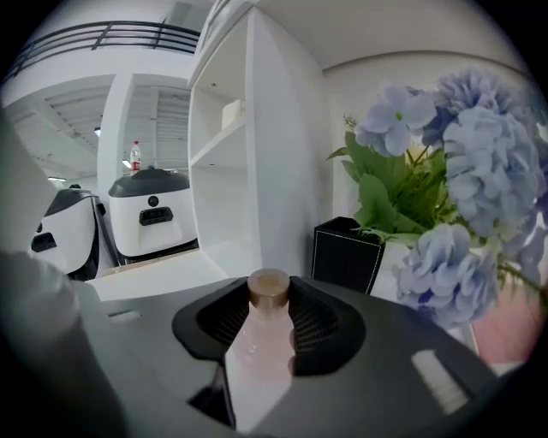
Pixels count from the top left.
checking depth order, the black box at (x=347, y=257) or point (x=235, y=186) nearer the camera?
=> That's the black box at (x=347, y=257).
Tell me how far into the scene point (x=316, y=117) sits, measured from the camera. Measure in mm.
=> 191 mm, roughly.
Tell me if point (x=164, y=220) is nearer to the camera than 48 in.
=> yes
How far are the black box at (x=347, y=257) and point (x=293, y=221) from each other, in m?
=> Around 0.08 m.
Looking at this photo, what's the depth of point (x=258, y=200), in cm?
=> It's roughly 12 cm from the lens.
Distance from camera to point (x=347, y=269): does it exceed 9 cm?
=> yes
